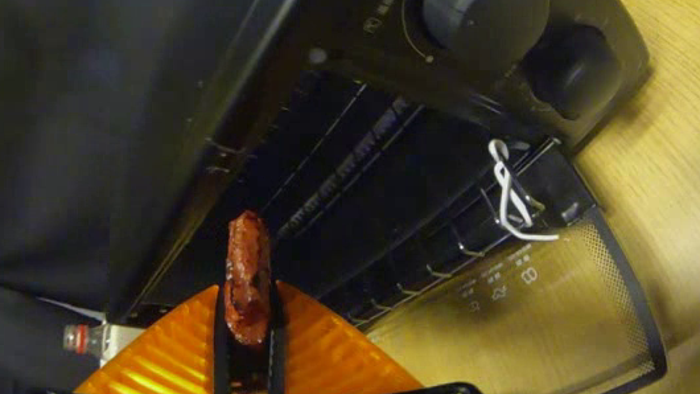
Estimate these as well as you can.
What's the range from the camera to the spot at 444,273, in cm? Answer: I'd estimate 22.5 cm.
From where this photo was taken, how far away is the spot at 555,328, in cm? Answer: It's about 19.0 cm away.
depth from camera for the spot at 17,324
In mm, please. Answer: That's 681 mm.
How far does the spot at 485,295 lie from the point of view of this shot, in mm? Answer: I'd estimate 233 mm.
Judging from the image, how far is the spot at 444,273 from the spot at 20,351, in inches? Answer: I'd say 36.4 in.
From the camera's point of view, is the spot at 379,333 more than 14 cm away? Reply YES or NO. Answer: YES
